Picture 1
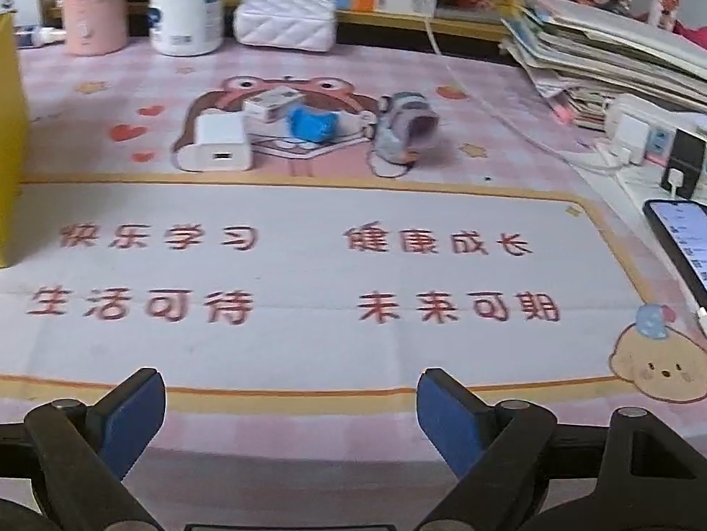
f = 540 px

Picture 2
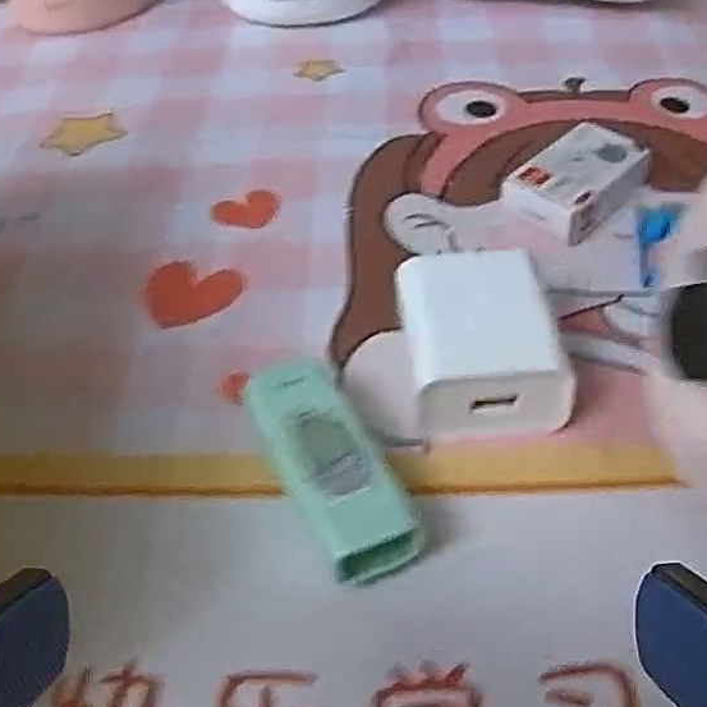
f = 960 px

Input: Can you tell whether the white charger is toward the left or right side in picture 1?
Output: Left
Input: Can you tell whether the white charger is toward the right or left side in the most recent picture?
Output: Right
